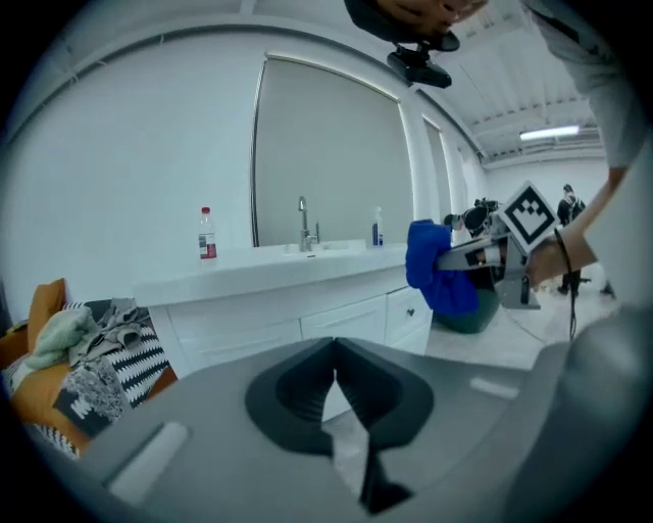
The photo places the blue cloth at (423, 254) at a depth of 20 centimeters.
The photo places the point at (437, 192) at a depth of 138 centimeters.
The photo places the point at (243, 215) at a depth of 70 centimeters.
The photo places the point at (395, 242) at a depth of 136 centimeters.
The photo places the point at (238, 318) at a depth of 29 centimeters.
